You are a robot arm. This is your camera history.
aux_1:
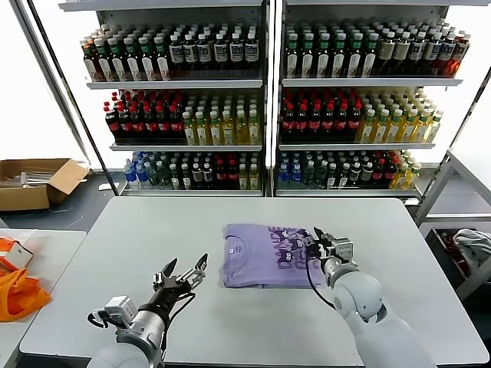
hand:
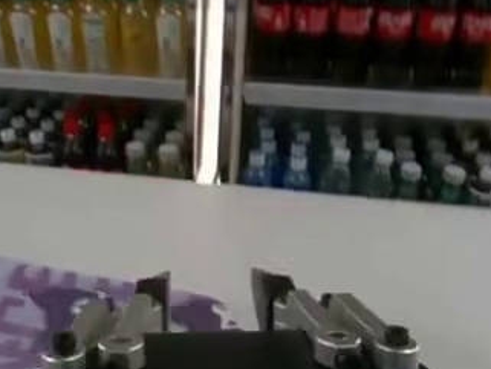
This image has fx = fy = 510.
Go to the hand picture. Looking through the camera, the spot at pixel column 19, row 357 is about 0.251 meters away.
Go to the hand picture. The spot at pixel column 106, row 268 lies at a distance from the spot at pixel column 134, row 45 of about 0.700 meters.
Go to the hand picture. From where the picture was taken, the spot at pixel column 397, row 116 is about 1.191 meters away.
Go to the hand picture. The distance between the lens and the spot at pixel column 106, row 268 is 0.350 meters.
